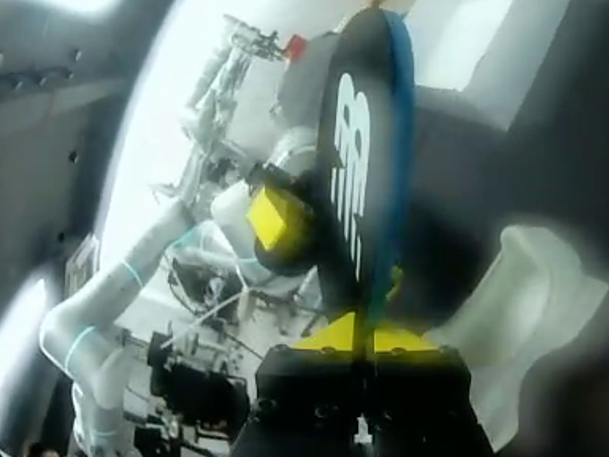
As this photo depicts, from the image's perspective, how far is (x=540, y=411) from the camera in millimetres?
229

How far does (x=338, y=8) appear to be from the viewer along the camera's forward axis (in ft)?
12.84

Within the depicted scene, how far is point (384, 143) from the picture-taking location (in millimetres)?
90

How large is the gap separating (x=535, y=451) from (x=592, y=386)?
0.09 meters

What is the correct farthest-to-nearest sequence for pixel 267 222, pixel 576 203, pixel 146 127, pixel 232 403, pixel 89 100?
pixel 146 127, pixel 89 100, pixel 232 403, pixel 576 203, pixel 267 222

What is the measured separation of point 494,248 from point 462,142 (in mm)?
202

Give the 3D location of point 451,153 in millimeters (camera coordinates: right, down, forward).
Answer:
(236, -121, 497)

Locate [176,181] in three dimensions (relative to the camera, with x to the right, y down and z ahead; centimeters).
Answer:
(-77.8, -26.0, 191.2)

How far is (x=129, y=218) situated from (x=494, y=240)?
512.0 centimetres

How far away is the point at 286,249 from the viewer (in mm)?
208

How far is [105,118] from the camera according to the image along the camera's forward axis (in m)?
4.00

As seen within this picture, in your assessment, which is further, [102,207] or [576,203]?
[102,207]

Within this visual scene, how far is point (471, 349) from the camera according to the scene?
23.8 cm

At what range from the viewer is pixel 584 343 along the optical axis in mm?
213

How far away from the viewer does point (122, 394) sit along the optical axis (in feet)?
1.71

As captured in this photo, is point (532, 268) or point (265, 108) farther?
point (265, 108)

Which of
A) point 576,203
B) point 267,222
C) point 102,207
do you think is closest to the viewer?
point 267,222

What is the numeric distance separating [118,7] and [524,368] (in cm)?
505.0

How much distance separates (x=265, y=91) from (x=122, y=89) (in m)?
2.08

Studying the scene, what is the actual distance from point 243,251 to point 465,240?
0.31 m

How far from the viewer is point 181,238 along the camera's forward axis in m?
0.74

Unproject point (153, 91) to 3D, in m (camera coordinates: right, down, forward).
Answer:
(-2.146, -1.760, 3.978)

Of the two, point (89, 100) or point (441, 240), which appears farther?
point (89, 100)
